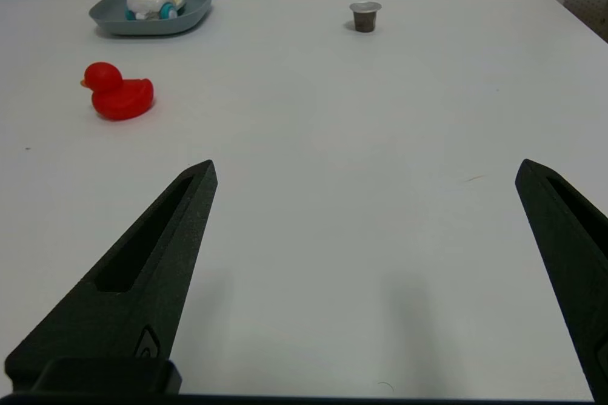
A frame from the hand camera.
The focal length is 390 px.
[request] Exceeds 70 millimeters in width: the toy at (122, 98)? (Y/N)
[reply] N
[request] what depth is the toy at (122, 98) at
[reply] 0.323 meters
